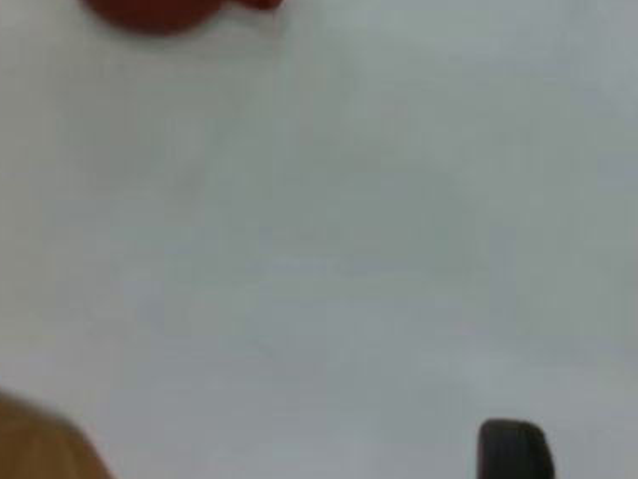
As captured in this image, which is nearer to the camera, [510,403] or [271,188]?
[510,403]

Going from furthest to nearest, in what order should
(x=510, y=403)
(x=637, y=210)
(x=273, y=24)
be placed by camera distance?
(x=273, y=24), (x=637, y=210), (x=510, y=403)

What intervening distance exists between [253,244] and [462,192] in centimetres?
11.2

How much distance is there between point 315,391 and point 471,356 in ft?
0.250

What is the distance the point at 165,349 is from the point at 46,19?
208 millimetres

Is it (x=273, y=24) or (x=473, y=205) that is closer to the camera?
(x=473, y=205)

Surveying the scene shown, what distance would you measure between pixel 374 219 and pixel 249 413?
11.7cm

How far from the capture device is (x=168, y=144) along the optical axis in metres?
0.543

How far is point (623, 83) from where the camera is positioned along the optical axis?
560mm

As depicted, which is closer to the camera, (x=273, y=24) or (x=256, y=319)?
(x=256, y=319)

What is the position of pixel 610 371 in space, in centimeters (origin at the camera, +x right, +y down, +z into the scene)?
(13.9, 6.3, 48.8)

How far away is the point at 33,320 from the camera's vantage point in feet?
1.643

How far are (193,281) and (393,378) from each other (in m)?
0.109

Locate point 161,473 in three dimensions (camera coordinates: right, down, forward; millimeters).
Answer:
(-70, 104, 468)

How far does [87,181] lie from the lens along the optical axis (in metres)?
0.534

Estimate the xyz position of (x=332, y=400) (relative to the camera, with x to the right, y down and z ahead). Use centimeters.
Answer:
(0.6, 7.5, 48.3)

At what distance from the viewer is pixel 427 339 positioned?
0.495 meters

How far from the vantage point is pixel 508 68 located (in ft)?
1.852

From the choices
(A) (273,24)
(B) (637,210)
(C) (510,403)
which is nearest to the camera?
(C) (510,403)

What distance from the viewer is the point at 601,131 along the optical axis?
0.546 m

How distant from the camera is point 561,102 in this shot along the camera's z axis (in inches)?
21.83

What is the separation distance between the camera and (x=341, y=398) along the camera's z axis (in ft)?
1.584

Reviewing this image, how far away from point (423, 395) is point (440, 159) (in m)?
0.129
